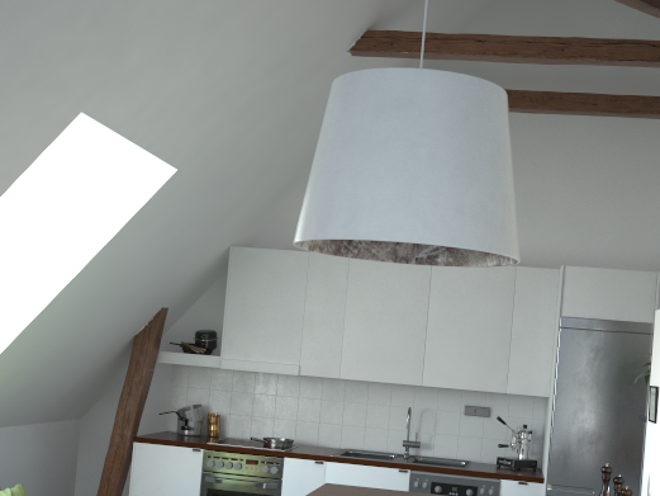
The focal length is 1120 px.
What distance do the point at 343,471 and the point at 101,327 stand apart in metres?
1.93

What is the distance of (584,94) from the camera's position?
8.07m

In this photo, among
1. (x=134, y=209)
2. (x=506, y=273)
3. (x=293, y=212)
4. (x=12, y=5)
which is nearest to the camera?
(x=12, y=5)

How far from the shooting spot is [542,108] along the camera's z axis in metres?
8.10

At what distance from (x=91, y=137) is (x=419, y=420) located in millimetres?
3875

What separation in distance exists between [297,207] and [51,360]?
243 cm

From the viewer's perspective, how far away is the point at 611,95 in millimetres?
8034

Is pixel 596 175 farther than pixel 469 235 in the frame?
Yes

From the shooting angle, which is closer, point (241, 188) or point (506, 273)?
point (241, 188)

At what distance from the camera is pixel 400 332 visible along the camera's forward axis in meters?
8.07

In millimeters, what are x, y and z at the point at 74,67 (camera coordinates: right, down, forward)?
(-1038, -726, 4614)

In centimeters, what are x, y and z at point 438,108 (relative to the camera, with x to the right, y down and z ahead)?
(31, -39, 323)

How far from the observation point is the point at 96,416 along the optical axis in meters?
8.84

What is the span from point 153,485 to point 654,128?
4.49 meters

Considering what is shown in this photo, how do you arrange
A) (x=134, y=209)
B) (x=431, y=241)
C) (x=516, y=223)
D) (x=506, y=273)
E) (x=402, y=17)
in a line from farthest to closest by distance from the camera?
(x=506, y=273), (x=402, y=17), (x=134, y=209), (x=516, y=223), (x=431, y=241)

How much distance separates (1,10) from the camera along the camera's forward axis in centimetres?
394

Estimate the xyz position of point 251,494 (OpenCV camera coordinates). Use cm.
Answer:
(-55, 173, 783)

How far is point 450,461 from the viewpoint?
27.3 ft

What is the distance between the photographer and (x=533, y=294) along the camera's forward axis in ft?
26.1

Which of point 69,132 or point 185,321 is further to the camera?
point 185,321

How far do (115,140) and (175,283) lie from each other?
255 cm

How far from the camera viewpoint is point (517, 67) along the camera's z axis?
8.61m

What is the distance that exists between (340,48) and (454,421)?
3.04 m
